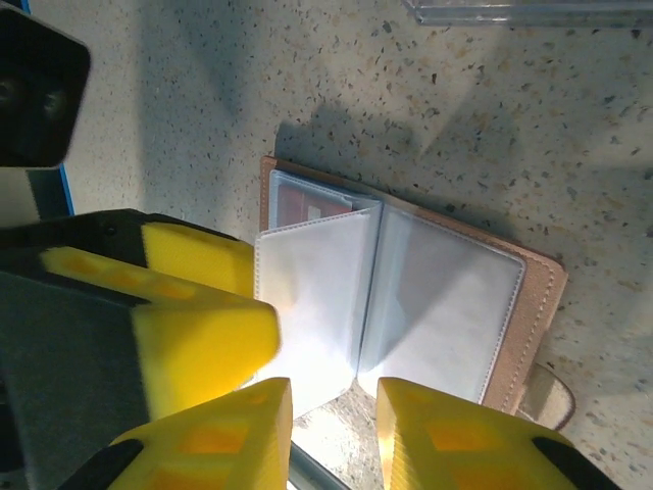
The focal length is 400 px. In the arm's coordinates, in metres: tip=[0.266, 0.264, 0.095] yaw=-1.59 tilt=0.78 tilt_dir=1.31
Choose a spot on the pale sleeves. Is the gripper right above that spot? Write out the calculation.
Pale sleeves: at (408, 296)
Where the gripper would land: (477, 301)
Offset right in the picture ≈ -0.029 m
Offset up in the picture ≈ -0.007 m
Picture right, in the arm's axes = (cos(yaw), sin(yaw)) = (cos(-1.59), sin(-1.59)) = (-0.019, -1.000)
Picture up, in the arm's axes = (-sin(yaw), cos(yaw)) = (1.000, -0.019)
Move = offset right · picture right + offset up · picture up = -0.029 · (-0.019, -1.000) + (-0.007) · (1.000, -0.019) = (-0.006, 0.029) m
Target = tip + move = (0.266, 0.264) + (-0.006, 0.029) = (0.260, 0.293) m
Distance to move = √((-0.006)² + 0.029²) = 0.030 m
Lined up (within 0.02 m)? 0.030 ≥ 0.02, so no
